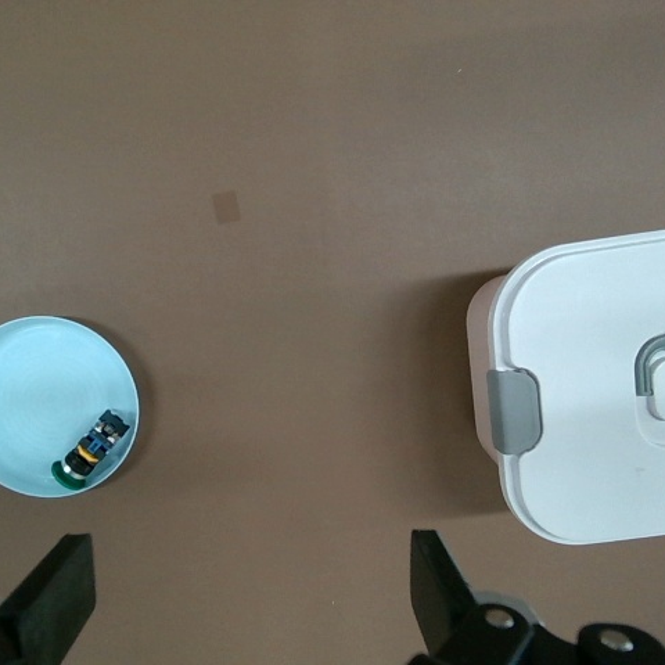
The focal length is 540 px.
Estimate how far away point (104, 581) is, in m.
0.572
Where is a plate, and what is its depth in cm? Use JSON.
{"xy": [15, 410], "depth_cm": 55.0}
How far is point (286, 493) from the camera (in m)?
0.565
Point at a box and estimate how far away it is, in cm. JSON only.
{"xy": [618, 402], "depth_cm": 40.3}
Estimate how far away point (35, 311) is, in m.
0.542
